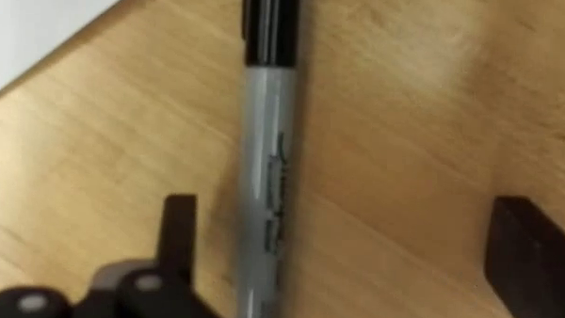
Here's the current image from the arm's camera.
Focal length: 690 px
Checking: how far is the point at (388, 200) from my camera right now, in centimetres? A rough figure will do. About 18 centimetres.
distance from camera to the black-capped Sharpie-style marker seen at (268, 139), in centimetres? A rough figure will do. About 17 centimetres.
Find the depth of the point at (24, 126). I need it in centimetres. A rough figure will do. About 18 centimetres.
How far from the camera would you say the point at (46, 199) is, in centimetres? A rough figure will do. About 18 centimetres.
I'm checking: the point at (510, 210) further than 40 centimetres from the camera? No.
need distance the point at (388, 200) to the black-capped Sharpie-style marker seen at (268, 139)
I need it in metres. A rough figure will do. About 0.03 metres.
